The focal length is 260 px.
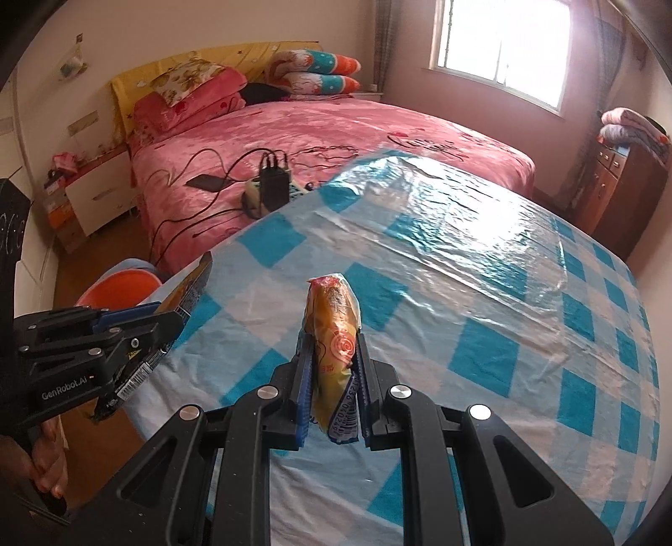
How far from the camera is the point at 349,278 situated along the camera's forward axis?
0.223 m

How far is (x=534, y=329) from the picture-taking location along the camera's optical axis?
186 millimetres

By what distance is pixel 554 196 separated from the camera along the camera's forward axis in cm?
171.8

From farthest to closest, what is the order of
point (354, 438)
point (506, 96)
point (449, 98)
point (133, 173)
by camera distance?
point (449, 98) → point (506, 96) → point (133, 173) → point (354, 438)

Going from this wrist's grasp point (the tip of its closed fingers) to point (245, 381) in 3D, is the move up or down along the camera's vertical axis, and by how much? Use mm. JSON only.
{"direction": "down", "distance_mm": 32}

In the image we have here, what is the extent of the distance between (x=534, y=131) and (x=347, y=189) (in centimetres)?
248.0

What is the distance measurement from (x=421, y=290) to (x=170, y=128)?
60.23 inches

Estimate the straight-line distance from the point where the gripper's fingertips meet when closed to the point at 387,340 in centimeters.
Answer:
6.3

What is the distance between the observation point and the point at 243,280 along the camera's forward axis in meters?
0.215

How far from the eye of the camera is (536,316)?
0.196 m

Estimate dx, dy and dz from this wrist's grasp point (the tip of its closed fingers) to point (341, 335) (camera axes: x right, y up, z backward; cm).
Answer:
(0.0, 1.3, 2.7)

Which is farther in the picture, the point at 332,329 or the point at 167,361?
the point at 167,361

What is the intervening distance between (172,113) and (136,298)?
1271 mm

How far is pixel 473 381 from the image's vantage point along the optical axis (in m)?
0.157

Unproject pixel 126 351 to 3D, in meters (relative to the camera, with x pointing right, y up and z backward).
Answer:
(-0.112, -0.039, -0.099)

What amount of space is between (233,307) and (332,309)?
117mm

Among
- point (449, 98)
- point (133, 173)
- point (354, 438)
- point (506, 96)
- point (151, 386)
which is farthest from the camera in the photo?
point (449, 98)

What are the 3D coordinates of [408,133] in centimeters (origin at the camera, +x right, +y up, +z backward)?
(28.6, 59.3, -92.0)

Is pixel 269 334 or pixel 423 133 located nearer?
pixel 269 334

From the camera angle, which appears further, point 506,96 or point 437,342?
point 506,96

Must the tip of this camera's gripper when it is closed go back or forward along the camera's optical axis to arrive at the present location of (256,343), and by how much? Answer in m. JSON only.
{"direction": "forward", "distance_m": 0.045}

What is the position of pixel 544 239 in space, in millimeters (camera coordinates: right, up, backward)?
(304, 57, -291)

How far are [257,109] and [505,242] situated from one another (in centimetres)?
161.9

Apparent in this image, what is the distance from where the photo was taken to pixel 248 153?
0.727m

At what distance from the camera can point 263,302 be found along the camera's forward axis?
20.1cm

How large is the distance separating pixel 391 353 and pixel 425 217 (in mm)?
192

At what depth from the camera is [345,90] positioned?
173.5 cm
